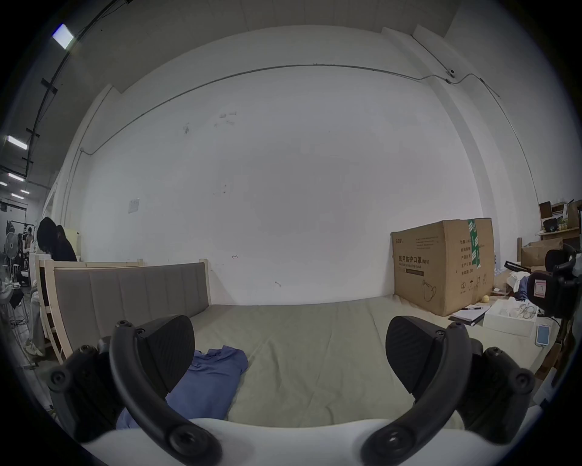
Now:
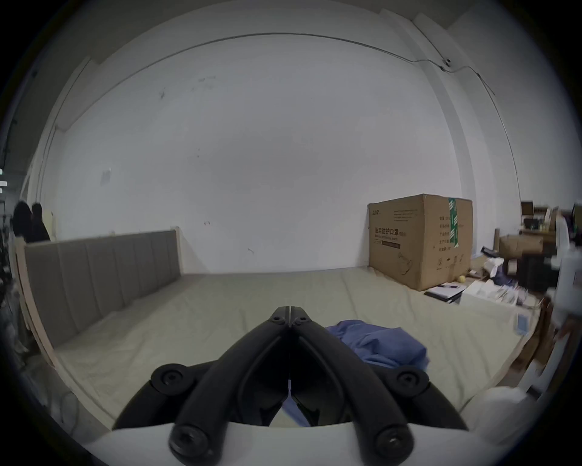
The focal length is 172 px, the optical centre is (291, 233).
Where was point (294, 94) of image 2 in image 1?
[312, 128]
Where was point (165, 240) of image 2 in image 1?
[194, 272]
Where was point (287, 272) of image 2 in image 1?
[314, 304]
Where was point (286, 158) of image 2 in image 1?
[309, 192]
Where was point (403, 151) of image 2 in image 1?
[420, 175]
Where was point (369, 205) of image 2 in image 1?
[392, 233]
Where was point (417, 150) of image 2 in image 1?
[434, 171]
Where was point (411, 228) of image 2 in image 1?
[433, 255]
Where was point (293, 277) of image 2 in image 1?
[320, 309]
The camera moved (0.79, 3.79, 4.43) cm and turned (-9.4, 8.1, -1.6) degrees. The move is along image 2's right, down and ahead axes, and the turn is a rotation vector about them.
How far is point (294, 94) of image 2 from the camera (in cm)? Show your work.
Match in image 1: (312, 128)
Lens distortion: too large to triangulate
Estimated depth ≈ 120.8 cm
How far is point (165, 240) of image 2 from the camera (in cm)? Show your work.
Match in image 1: (194, 272)
Lens distortion: too large to triangulate
Estimated depth ≈ 99.5 cm
